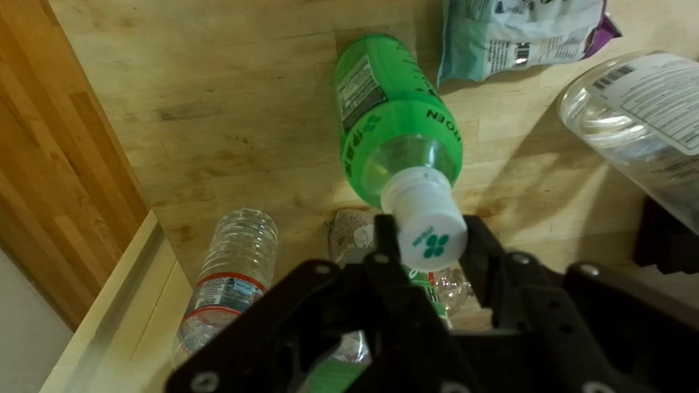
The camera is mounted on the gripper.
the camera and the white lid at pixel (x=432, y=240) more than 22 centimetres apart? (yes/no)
No.

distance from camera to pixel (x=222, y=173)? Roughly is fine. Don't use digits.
Thirty-eight centimetres.

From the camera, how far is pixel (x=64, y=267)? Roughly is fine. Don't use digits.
One hundred fifty-six centimetres.

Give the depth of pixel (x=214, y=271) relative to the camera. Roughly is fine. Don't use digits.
Thirty-two centimetres.

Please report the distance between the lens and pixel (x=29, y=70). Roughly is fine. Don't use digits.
One hundred fourteen centimetres.

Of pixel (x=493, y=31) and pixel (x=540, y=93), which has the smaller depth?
Pixel (x=493, y=31).

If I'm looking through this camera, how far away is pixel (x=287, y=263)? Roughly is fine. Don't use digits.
Forty-five centimetres.

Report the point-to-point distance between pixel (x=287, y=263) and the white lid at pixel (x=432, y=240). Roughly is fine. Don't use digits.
Thirty-two centimetres.

